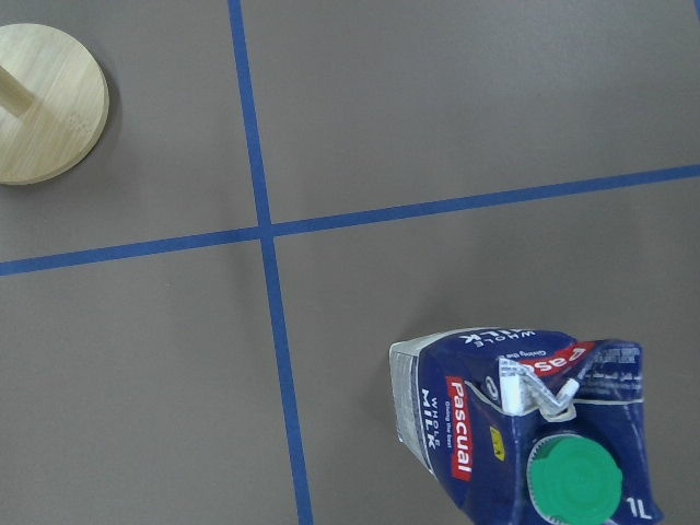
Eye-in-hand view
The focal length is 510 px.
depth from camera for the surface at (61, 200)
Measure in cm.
38.3 centimeters.
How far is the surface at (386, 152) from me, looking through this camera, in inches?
15.9 inches.
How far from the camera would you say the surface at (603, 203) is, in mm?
407 millimeters.
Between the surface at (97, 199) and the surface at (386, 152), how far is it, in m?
0.224 meters.
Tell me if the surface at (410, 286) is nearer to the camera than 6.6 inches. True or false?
False.
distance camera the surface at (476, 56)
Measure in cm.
41.9 centimeters.
